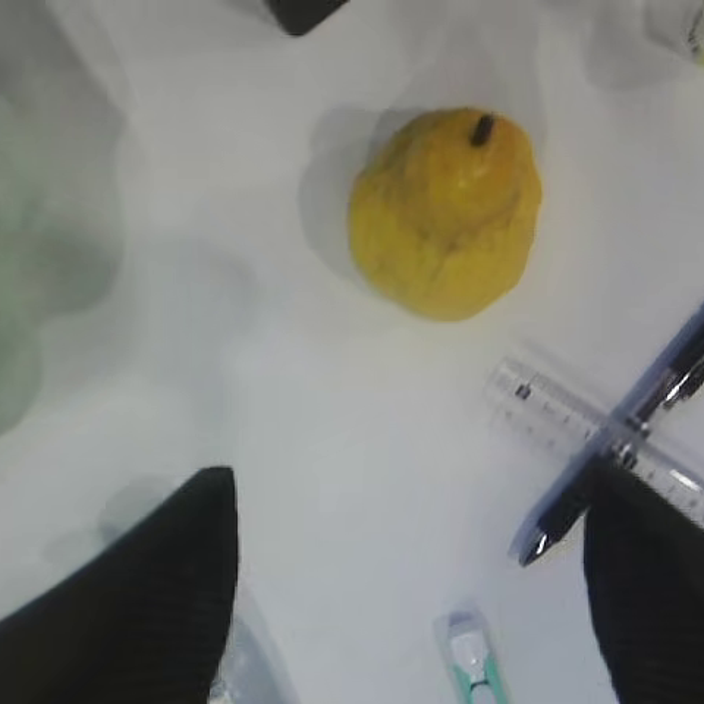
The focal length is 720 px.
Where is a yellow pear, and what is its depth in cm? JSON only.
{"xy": [445, 206], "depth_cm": 21.2}
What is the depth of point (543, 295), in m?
0.29
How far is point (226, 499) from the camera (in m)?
0.11
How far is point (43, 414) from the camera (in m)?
0.29
